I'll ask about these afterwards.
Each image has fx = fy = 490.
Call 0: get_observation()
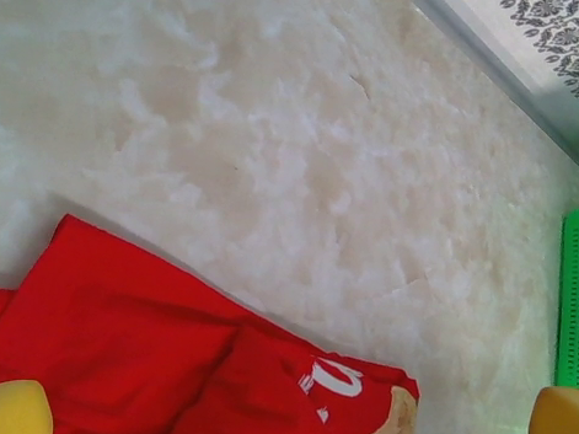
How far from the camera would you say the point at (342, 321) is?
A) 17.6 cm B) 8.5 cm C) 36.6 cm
C)
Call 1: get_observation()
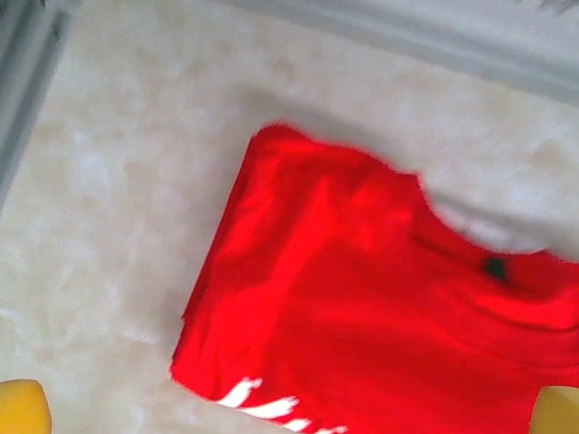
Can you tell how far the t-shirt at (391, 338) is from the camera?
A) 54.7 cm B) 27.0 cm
B)
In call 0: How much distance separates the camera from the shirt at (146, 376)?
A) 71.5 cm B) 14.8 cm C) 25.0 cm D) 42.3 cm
C)
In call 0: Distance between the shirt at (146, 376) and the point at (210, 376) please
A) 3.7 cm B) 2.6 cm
A)
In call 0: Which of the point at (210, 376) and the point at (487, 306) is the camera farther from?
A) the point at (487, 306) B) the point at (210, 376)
A)
